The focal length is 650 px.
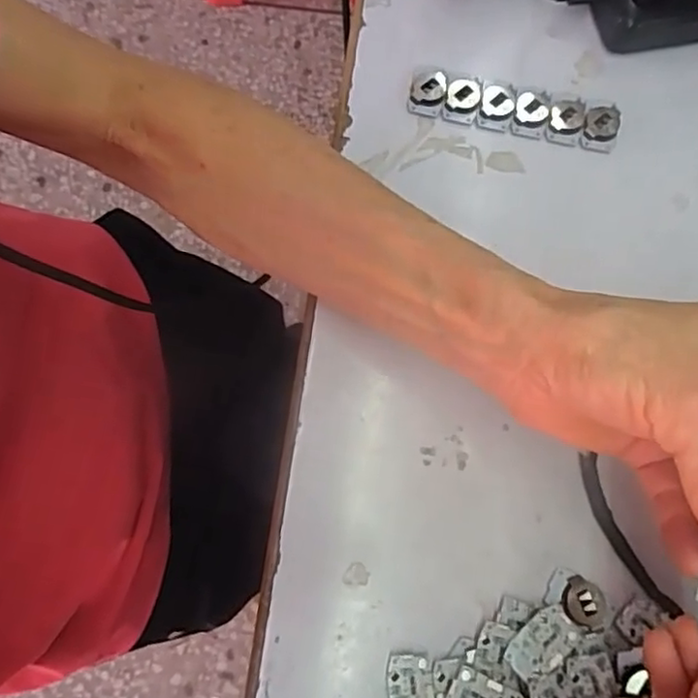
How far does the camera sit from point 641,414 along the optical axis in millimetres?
203

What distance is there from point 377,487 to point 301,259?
0.344 feet

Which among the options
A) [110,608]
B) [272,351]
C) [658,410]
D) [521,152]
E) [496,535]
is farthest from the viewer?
[272,351]

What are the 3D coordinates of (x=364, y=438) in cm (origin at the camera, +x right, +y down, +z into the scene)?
(0.7, 4.0, 29.2)

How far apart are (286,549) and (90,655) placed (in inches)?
8.75

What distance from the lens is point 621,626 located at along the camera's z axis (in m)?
0.27

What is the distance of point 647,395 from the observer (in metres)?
0.20

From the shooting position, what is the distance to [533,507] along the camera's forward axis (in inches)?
11.19

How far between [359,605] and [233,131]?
0.21 meters

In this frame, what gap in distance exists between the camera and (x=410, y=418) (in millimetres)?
294

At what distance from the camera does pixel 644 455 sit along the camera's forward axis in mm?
247

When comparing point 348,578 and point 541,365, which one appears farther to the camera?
point 348,578

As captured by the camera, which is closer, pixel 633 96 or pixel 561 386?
pixel 561 386

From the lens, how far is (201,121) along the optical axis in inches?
11.15

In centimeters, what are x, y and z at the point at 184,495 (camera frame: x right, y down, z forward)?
(-13.2, 11.8, 52.2)

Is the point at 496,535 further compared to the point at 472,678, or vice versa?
the point at 496,535

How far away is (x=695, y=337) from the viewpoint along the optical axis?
206 millimetres

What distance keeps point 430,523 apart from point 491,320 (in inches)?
4.02

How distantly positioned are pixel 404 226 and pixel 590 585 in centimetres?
16.8

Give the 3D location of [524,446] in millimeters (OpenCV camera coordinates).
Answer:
(79, 44, 291)

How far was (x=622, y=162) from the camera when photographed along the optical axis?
1.095 feet

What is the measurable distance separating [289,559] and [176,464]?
0.27m

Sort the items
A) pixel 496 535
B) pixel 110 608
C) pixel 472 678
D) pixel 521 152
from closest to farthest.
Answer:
pixel 472 678 < pixel 496 535 < pixel 521 152 < pixel 110 608
